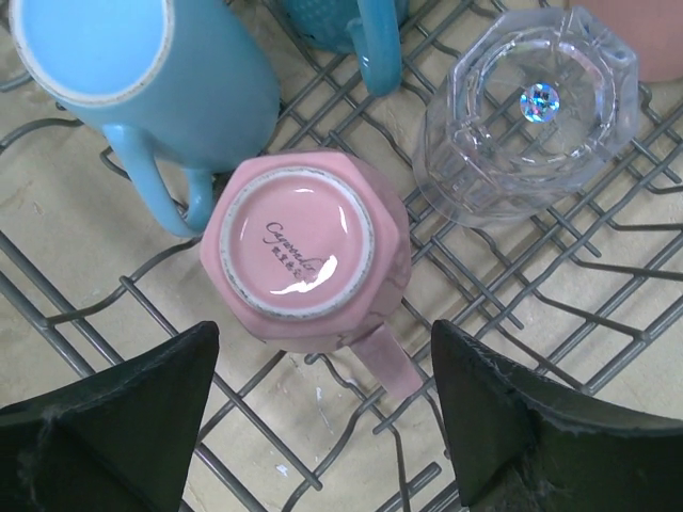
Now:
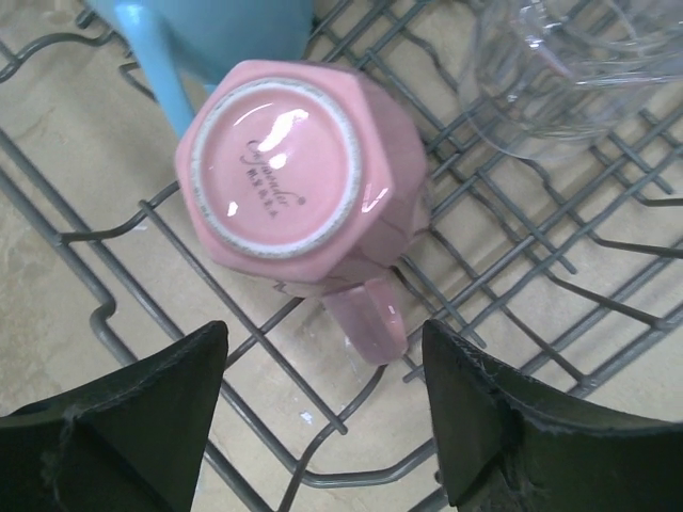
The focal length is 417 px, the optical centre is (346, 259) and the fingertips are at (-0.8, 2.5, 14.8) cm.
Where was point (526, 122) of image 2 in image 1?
[468, 205]
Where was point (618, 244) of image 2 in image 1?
[556, 301]
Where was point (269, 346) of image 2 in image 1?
[245, 408]
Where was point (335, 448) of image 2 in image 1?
[311, 499]
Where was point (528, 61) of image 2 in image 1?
[464, 166]
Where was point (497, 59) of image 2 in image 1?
[441, 157]
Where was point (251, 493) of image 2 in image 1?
out of view
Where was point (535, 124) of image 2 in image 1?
[475, 208]
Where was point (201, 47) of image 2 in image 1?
[179, 146]
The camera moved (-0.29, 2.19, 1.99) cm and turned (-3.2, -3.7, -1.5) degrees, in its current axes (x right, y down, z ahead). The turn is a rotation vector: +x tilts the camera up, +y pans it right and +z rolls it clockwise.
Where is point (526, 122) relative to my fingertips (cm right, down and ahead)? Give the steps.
Match in image 1: (468, 205)
Lens distortion: small
Corrected for the turn = (468, 205) rotated by (3.2, 3.7, 1.5) degrees = (501, 183)
Parallax in y = 183 - 122 = 61 px
Pixels from centre = 183 - 259 = -76 px
Depth = (focal length * move down - pixels from centre * move ahead) / parallax = (417 * 2.19 - (-76) * 1.99) / 61 = (913.23 - (-151.24)) / 61 = 1064.47 / 61 = 17.5 cm
Right of the camera = (x - centre x) * depth / focal length = (526 - 346) * 17.5 / 417 = 7.6 cm
Down from the camera = (y - centre y) * depth / focal length = (122 - 259) * 17.5 / 417 = -5.7 cm
From the fingertips = (right, down, depth) - fingertips = (7.6, -5.7, 17.5) - (-0.8, 2.5, 14.8) = (8.4, -8.2, 2.7) cm
Between the fingers? no
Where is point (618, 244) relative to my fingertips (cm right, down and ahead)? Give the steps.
Match in image 1: (556, 301)
Lens distortion: small
Corrected for the turn = (556, 301) rotated by (3.2, 3.7, 1.5) degrees = (589, 285)
Parallax in y = 285 - 244 = 41 px
Pixels from centre = 285 - 259 = 26 px
Depth = (focal length * move down - pixels from centre * move ahead) / parallax = (417 * 2.19 - 26 * 1.99) / 41 = (913.23 - 51.74) / 41 = 861.49 / 41 = 21.0 cm
Right of the camera: about 13.9 cm
Down from the camera: about -0.8 cm
From the fingertips = (right, down, depth) - fingertips = (13.9, -0.8, 21.0) - (-0.8, 2.5, 14.8) = (14.7, -3.3, 6.2) cm
Between the fingers? no
